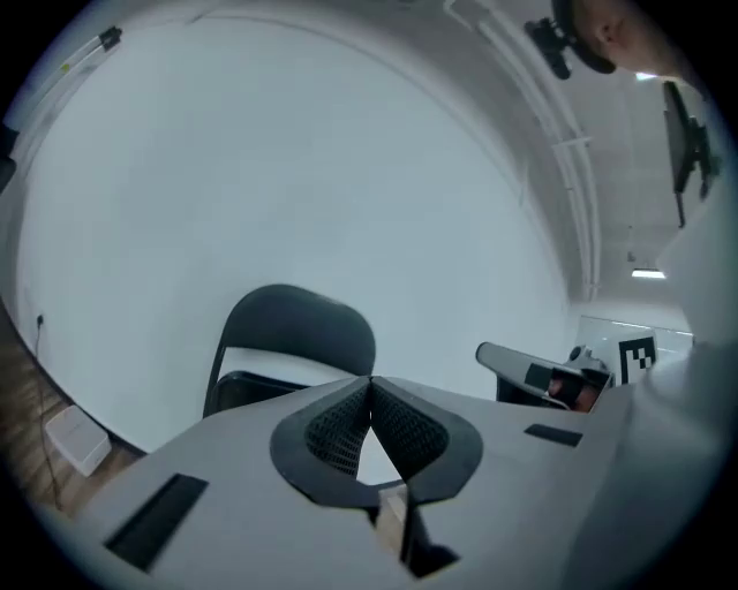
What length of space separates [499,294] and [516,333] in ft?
1.64

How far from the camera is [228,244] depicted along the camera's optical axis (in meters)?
0.39

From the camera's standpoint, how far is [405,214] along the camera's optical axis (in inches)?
23.46

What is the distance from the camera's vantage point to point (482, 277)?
32.08 inches

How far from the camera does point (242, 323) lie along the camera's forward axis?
15.85 inches

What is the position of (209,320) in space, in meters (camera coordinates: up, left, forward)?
(-0.075, 0.441, 0.381)

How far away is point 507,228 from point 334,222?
3.617ft

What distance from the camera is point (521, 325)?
1142 millimetres

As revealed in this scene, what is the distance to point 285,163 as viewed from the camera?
1.363 feet

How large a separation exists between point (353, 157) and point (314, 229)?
0.29 m

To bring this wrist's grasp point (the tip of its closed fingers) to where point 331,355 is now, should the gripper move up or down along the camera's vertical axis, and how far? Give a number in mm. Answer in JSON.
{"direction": "down", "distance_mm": 138}

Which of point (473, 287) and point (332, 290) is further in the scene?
point (473, 287)

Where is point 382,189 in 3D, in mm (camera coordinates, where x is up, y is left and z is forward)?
(363, -48, 549)

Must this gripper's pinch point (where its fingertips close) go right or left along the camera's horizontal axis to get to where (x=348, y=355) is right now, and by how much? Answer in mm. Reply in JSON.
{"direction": "left", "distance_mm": 70}

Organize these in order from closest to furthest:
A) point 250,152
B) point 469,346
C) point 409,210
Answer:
point 250,152
point 409,210
point 469,346

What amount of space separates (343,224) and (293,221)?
0.15 metres

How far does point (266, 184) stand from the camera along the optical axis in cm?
40.6

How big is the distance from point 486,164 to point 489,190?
182mm

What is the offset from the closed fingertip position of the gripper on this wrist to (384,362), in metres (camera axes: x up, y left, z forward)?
(-0.201, -0.052, 0.507)

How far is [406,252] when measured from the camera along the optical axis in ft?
2.01

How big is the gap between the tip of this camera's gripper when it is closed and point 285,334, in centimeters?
42.7

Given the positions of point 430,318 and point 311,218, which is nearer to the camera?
point 311,218

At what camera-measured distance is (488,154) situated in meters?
0.79

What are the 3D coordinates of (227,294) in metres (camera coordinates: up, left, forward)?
(-0.001, 0.383, 0.399)

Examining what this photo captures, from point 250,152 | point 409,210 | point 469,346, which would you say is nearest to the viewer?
point 250,152

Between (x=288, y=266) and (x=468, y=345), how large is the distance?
901mm

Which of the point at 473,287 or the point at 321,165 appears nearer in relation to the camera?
the point at 321,165
